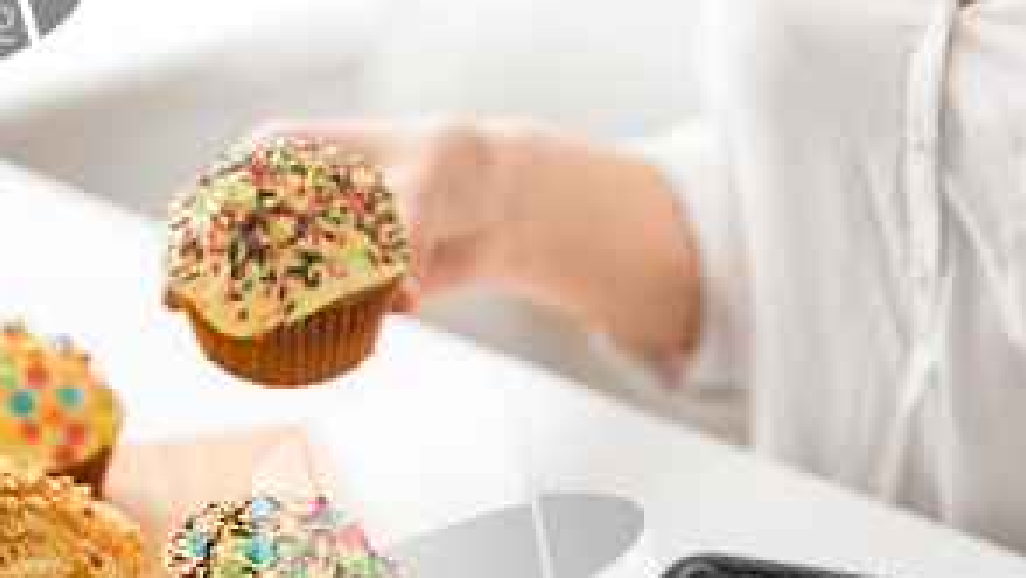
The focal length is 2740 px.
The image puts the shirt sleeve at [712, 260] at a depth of 46.3 inches.
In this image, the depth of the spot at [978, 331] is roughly 40.9 inches.
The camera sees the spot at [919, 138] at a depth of 39.7 inches.
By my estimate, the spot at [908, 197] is 40.6 inches from the camera.
